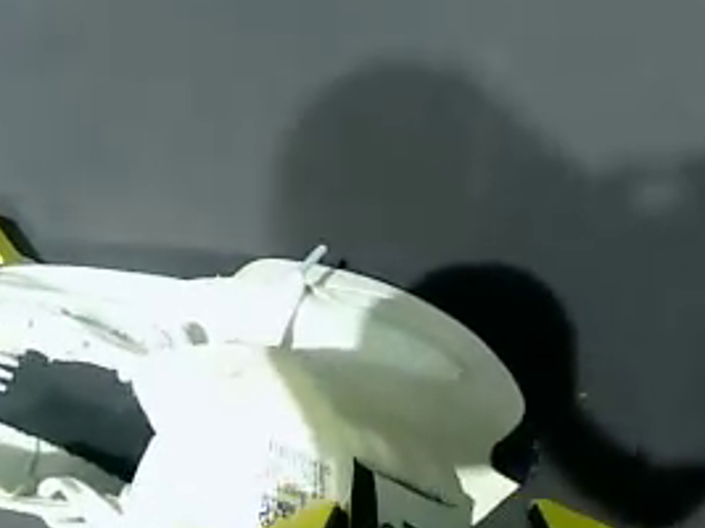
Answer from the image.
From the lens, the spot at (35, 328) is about 19.1 cm away.
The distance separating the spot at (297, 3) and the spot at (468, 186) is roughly 11.1 cm.
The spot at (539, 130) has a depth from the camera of 20.6 cm.
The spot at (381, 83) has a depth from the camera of 21.8 cm.
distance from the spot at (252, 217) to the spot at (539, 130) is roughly 11.9 cm
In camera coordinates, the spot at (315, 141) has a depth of 22.2 cm.
